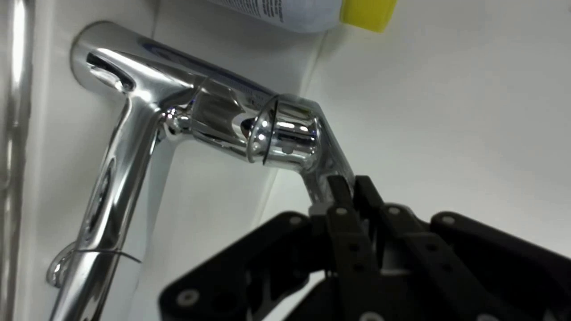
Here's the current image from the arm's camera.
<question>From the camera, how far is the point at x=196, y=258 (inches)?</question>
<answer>13.7 in.</answer>
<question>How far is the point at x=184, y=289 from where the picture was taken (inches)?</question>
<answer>3.4 in.</answer>
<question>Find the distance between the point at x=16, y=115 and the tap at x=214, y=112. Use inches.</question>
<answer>6.3 in.</answer>
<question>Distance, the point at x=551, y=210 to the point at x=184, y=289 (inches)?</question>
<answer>11.0 in.</answer>
